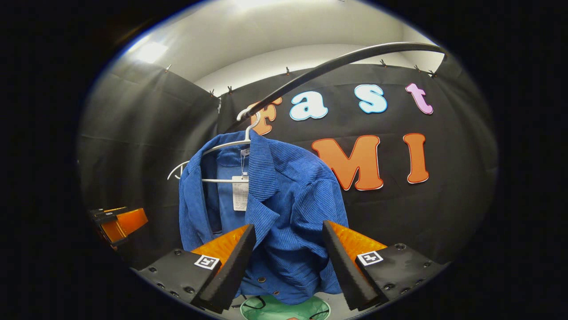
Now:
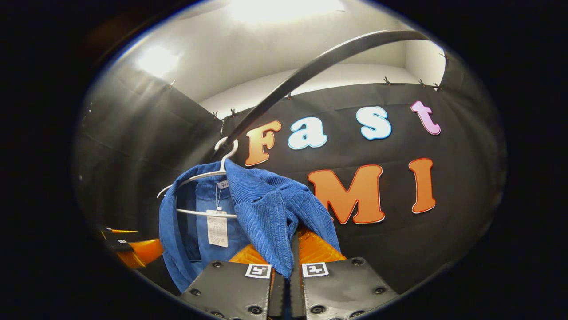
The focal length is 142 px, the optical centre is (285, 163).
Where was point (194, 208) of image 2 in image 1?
[215, 177]
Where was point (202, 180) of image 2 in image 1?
[225, 149]
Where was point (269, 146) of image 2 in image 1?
[271, 119]
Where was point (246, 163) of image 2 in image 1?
hidden
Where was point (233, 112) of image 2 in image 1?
[230, 89]
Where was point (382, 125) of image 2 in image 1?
[379, 101]
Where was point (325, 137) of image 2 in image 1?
[326, 109]
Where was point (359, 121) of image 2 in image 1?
[357, 96]
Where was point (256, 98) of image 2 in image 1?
[253, 76]
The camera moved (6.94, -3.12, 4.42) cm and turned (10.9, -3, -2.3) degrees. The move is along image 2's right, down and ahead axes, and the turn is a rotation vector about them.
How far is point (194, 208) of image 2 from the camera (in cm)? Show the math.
Same point in image 1: (215, 177)
Lens distortion: too large to triangulate
Estimated depth ≈ 30.1 cm
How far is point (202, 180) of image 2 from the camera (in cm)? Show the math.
Same point in image 1: (225, 149)
Lens distortion: too large to triangulate
Estimated depth ≈ 31.2 cm
